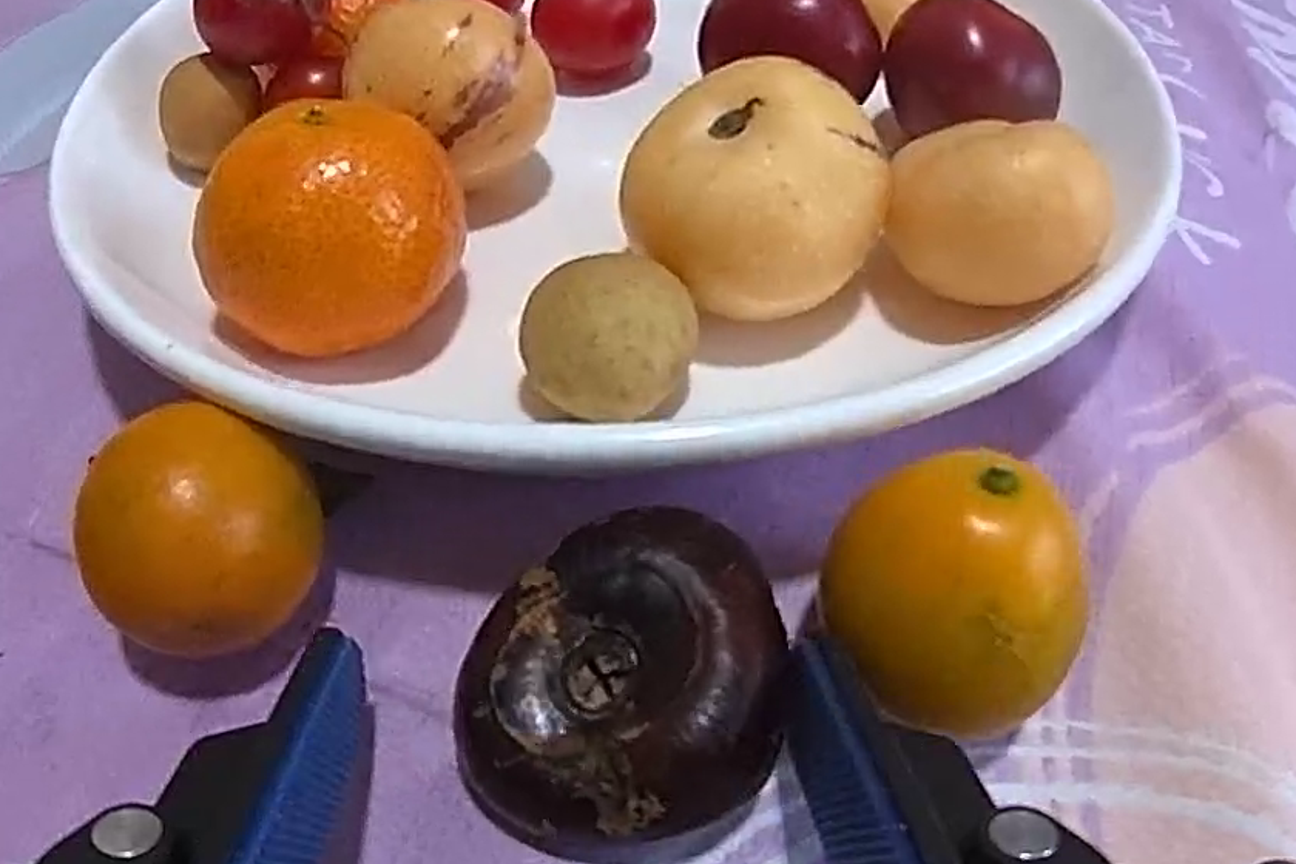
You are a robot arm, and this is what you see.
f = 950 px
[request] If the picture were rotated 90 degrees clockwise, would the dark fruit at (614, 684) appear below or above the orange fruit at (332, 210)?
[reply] Below
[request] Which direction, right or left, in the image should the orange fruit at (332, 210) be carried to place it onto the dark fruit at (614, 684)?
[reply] Right
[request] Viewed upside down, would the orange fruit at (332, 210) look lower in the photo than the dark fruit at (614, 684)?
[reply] Yes
